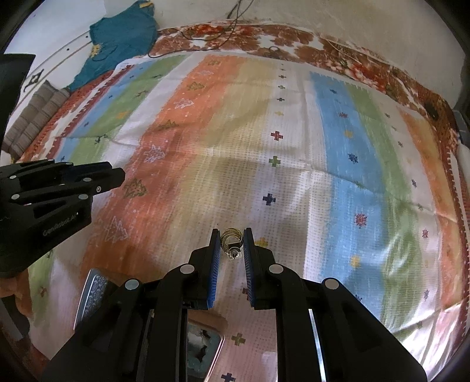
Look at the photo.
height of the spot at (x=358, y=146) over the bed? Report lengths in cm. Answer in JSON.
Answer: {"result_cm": 0.0}
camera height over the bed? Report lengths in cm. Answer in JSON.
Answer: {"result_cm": 20.8}
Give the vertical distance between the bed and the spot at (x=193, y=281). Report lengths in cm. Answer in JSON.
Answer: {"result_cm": 12.5}
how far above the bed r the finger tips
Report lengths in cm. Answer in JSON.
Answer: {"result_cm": 7.6}
